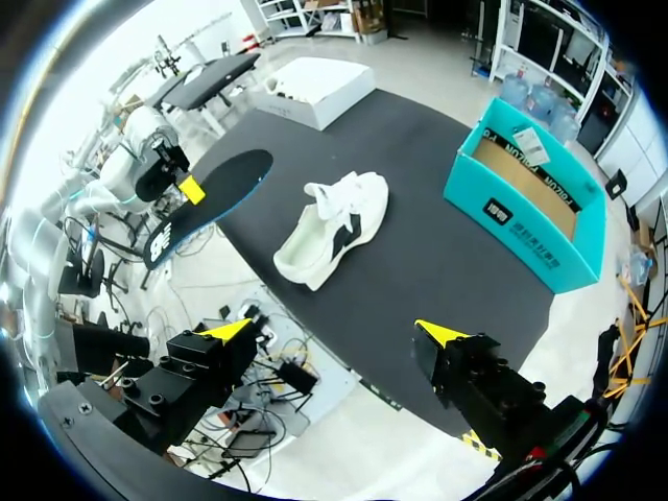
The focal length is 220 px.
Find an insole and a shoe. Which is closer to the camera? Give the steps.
Insole: at (232, 184), depth ~ 28.4 cm
Shoe: at (328, 224), depth ~ 38.0 cm
Comparison: 28.4 < 38.0
Answer: insole
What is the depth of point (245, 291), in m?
1.333
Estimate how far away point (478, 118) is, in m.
1.443
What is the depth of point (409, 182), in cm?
49.2
